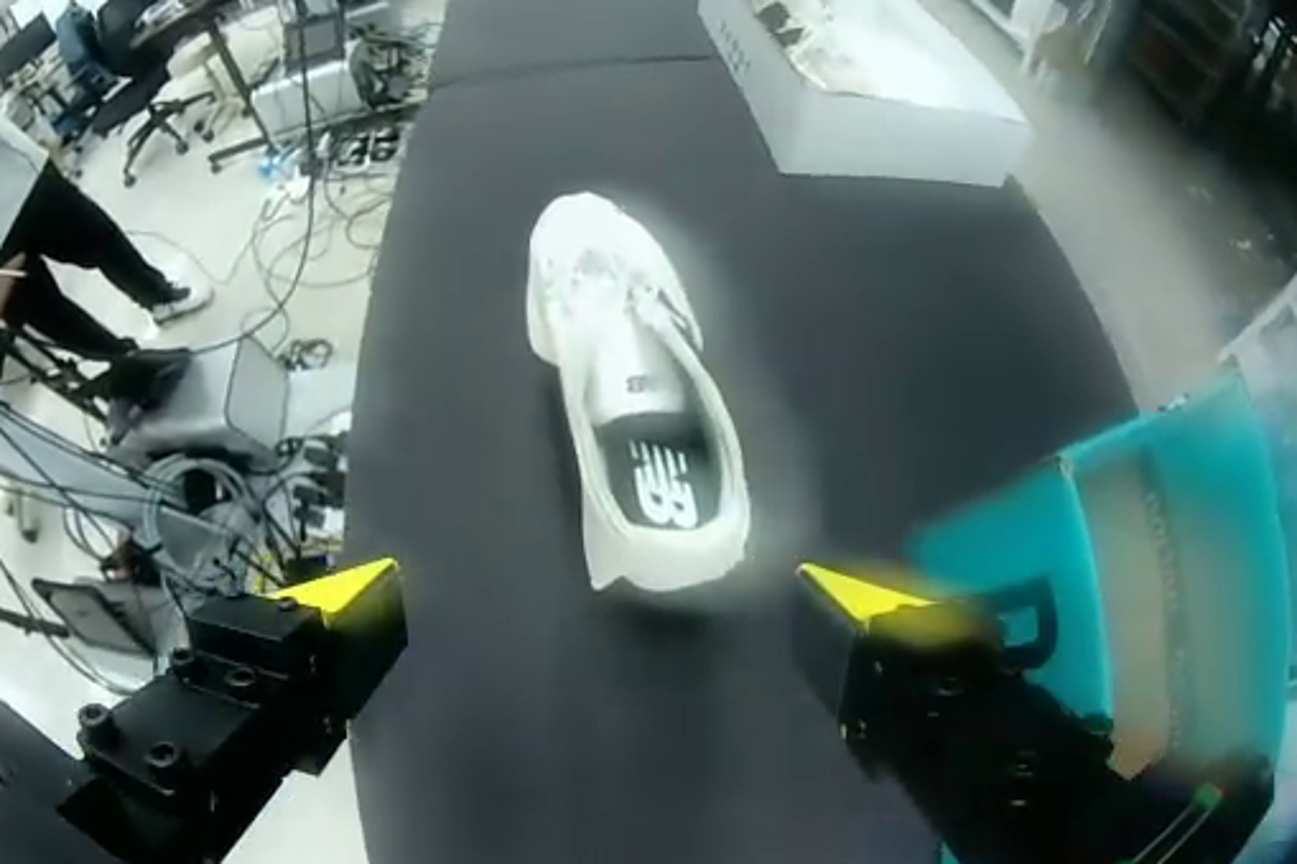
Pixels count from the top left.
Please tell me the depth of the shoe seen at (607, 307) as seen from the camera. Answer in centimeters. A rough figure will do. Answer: 30
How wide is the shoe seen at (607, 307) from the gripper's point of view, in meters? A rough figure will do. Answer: 0.08
